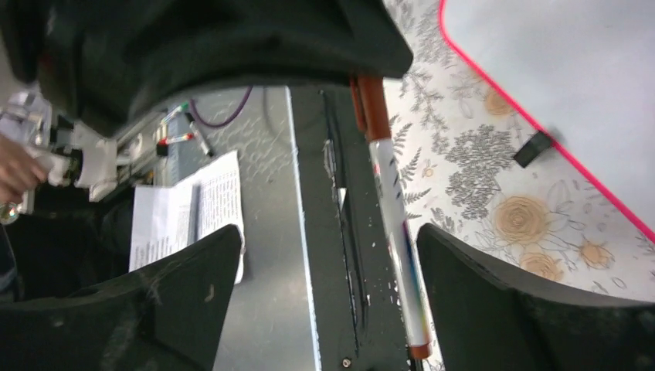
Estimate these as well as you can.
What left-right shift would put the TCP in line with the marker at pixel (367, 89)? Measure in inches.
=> Close to 0.6 in right.
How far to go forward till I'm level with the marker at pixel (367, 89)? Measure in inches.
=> Something like 1.7 in.
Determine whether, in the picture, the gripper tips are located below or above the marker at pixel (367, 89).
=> In the picture, the gripper tips are below the marker at pixel (367, 89).
